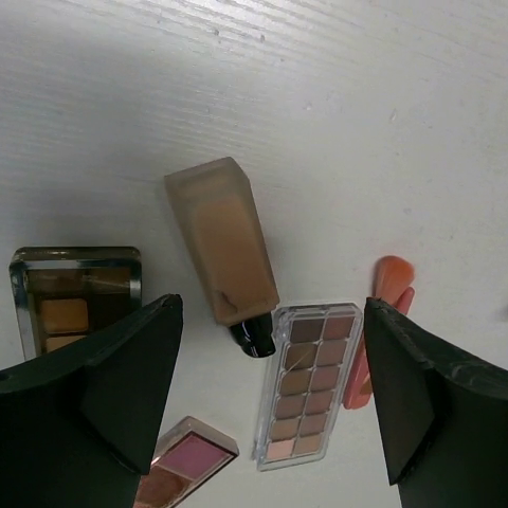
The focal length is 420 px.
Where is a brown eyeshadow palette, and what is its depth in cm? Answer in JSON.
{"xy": [72, 291], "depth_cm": 18.5}
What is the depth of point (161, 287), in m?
0.205
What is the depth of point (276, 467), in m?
0.303
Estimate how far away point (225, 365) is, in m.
0.241
